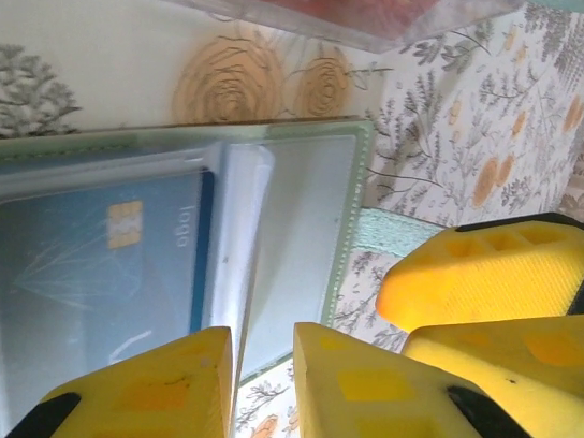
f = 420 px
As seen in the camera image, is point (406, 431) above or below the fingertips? below
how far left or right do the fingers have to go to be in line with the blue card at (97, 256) left by 37 millimetres
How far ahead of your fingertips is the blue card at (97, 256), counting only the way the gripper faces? 8 millimetres
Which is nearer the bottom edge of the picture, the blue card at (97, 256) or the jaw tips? the jaw tips
